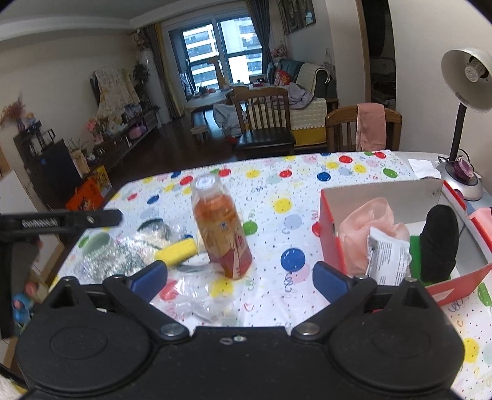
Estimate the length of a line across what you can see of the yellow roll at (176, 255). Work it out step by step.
Actual span ≈ 3.8 cm
Edges: (172, 244), (180, 262)
Span in pixels = √((180 - 172)² + (262 - 244)²) = 20 px
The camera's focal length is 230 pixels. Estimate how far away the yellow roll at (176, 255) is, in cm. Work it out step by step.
Depth = focal length × actual span / span in pixels = 230 × 3.8 / 20 = 43.7 cm
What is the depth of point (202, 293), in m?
0.368
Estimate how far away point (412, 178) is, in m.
0.487
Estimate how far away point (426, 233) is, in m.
0.280
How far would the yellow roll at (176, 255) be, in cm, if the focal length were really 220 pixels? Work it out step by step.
Depth = focal length × actual span / span in pixels = 220 × 3.8 / 20 = 41.8 cm
